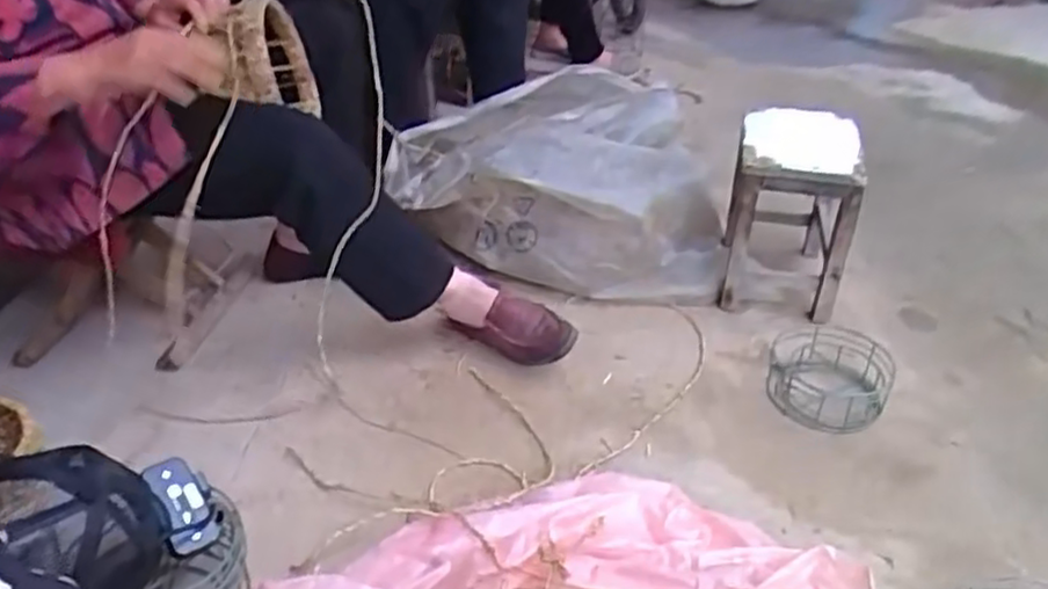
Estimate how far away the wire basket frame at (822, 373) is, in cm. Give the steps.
Edges: (766, 379), (894, 379)
Actual size ≈ 20.2 cm
Apparent size = 894 - 766 = 128 px
Focal length ≈ 800 px
Depth = focal length * actual size / apparent size = 800 * 20.2 / 128 = 126.2 cm
